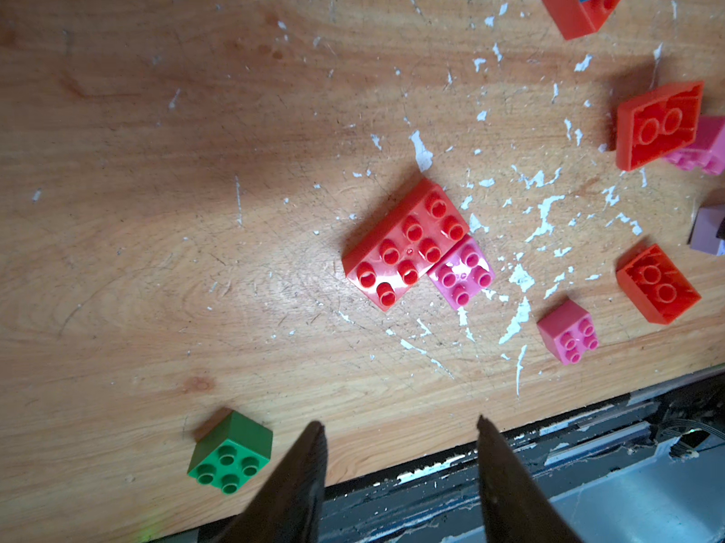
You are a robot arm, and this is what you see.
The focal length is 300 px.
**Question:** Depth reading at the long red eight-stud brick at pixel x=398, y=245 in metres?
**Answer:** Roughly 0.153 meters from the viewpoint.

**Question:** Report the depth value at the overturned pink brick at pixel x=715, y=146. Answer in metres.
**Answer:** I'd say 0.149 meters.

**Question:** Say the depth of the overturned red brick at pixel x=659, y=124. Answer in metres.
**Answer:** Somewhere near 0.147 meters.

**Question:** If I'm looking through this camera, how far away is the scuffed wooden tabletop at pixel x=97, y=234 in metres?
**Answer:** It's about 0.147 meters away.

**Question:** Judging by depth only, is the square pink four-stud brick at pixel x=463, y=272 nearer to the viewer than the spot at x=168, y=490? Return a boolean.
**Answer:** True

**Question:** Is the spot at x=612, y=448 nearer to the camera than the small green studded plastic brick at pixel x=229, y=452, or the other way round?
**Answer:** The small green studded plastic brick at pixel x=229, y=452 is closer.

